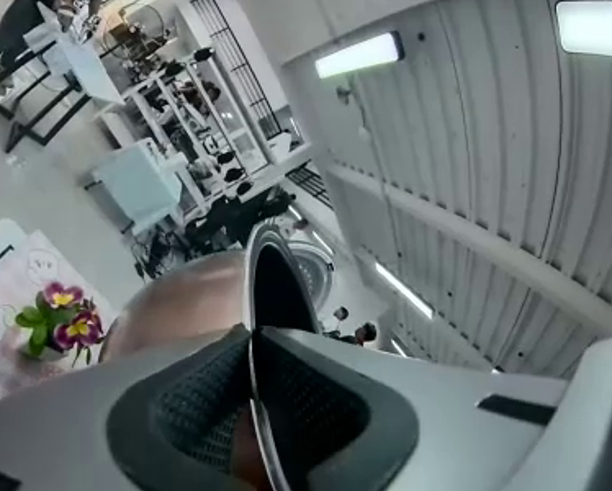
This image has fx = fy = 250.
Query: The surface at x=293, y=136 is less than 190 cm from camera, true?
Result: no
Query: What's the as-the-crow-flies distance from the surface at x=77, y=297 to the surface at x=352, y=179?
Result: around 375 cm
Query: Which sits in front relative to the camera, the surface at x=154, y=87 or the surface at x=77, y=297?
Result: the surface at x=77, y=297
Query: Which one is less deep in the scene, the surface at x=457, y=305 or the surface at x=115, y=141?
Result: the surface at x=115, y=141
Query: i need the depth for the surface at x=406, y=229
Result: around 342 cm
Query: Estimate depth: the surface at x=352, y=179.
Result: around 369 cm
